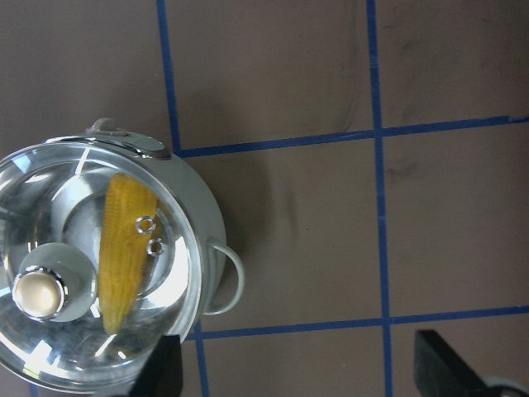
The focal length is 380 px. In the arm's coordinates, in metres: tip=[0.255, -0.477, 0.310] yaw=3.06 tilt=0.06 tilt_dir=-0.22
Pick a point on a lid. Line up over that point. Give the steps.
Lid: at (66, 207)
Going straight down, the gripper lands at: (291, 223)
Error right in the picture ≈ -0.251 m
Error up in the picture ≈ 0.031 m
Picture right, in the arm's axes = (cos(yaw), sin(yaw)) = (cos(3.06), sin(3.06)) = (-0.997, 0.082)
Picture up, in the arm's axes = (-sin(yaw), cos(yaw)) = (-0.082, -0.997)
Move = error right × picture right + error up × picture up = -0.251 × (-0.997, 0.082) + 0.031 × (-0.082, -0.997) = (0.248, -0.051) m
New position = tip + move = (0.255, -0.477) + (0.248, -0.051) = (0.503, -0.528) m
Distance to move = √(0.248² + (-0.051)²) = 0.253 m
Lined up to begin with (within 0.02 m)? 0.253 ≥ 0.02, so no
